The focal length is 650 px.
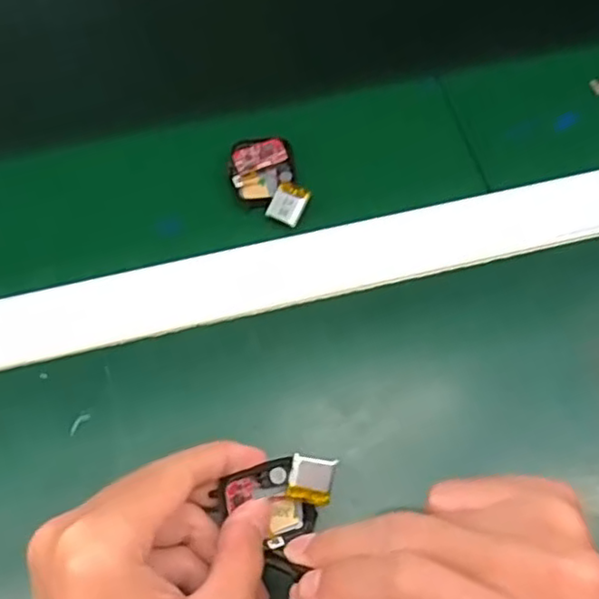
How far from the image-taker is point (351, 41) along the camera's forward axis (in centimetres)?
139.2

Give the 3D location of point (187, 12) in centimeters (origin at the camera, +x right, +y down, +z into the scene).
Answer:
(-20.6, -51.9, 118.0)

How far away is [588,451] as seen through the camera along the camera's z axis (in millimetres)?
333

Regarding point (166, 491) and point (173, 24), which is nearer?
point (166, 491)

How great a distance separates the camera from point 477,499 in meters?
0.243

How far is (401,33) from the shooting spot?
1.414 meters

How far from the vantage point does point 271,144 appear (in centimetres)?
38.7

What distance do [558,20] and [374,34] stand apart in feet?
1.996

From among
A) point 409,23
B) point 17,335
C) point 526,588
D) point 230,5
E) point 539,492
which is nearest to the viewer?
point 526,588

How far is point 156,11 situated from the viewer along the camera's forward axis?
1.179 metres

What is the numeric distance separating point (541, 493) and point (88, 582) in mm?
158

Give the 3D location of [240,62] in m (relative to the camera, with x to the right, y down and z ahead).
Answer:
(-0.110, -0.431, 1.198)

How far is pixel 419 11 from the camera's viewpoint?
1.384 m

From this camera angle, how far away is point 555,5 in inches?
66.71

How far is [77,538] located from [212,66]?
1.134 metres

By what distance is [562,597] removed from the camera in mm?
200

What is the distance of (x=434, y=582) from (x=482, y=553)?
0.023 m

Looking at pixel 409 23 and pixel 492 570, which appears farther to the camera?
pixel 409 23

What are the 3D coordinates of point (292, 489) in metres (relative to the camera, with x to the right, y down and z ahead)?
(-0.004, 0.084, 0.285)

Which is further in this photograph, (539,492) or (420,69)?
(420,69)

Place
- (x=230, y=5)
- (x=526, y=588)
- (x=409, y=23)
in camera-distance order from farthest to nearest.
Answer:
(x=409, y=23) → (x=230, y=5) → (x=526, y=588)

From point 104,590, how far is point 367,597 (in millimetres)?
84

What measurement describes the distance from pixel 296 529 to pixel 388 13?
4.273ft
